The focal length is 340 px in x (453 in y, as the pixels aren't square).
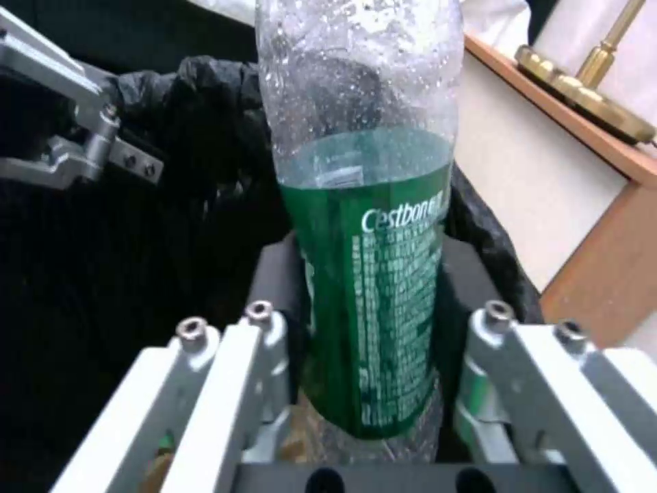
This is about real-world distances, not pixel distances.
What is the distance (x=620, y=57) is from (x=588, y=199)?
45.6 centimetres

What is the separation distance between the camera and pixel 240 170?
207 millimetres

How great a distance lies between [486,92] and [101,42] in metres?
0.644

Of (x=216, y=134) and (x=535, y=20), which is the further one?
(x=535, y=20)

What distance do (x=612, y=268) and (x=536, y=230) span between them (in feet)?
0.367

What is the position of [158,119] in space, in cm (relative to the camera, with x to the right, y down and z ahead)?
(-9.5, -5.3, 18.5)

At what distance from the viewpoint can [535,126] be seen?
1.597 ft

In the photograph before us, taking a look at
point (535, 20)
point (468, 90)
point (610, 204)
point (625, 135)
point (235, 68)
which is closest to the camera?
point (235, 68)

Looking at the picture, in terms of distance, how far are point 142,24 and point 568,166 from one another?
0.665 meters

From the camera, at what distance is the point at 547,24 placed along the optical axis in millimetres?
822

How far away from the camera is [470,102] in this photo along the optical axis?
0.596 meters

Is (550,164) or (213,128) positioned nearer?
(213,128)

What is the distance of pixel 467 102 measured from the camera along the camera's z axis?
0.601 metres

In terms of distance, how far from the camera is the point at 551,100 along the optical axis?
464 millimetres

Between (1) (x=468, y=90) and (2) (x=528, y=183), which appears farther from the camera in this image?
(1) (x=468, y=90)

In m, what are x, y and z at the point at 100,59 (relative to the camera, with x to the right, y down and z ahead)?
(-0.384, -0.235, 0.557)

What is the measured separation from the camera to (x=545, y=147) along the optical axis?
473 mm

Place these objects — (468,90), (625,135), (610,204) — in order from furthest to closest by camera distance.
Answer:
(468,90)
(625,135)
(610,204)

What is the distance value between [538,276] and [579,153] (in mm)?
132

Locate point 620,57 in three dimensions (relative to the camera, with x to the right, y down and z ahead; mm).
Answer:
(603, -292, 688)

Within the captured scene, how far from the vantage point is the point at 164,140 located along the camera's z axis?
0.189 meters

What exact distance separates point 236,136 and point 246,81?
24mm

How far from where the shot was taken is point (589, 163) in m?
0.423
